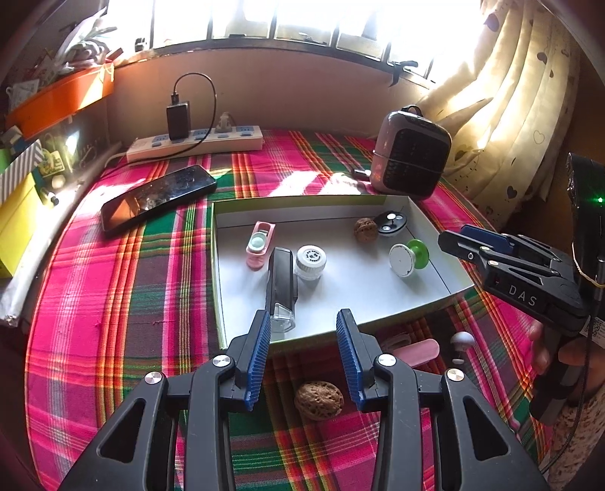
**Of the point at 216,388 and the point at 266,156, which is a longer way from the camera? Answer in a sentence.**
It's the point at 266,156.

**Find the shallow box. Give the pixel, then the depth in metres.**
227,212, 0.22 meters

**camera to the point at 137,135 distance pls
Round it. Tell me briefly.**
0.40 meters from the camera.

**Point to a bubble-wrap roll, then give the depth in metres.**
I can't see the bubble-wrap roll here.

